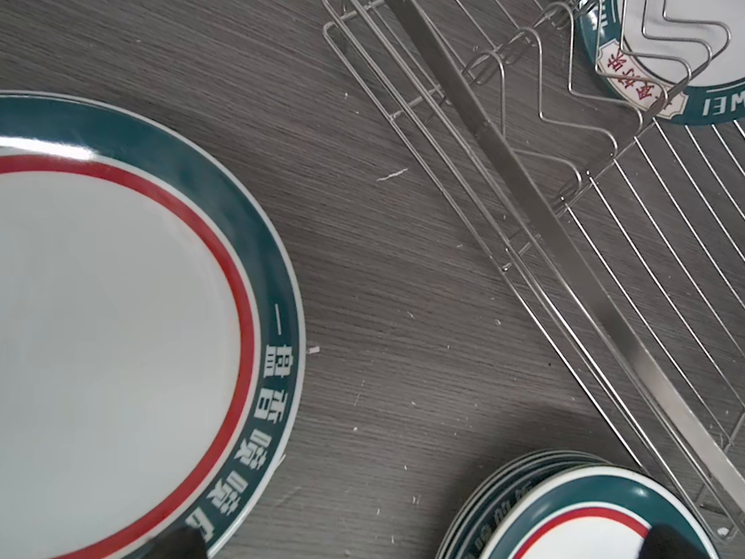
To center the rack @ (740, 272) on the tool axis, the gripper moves 28.6 cm right and 7.3 cm down.
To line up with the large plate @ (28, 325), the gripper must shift left.
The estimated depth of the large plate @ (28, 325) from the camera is 18.9 cm.
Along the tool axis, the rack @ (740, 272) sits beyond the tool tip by 29.8 cm.
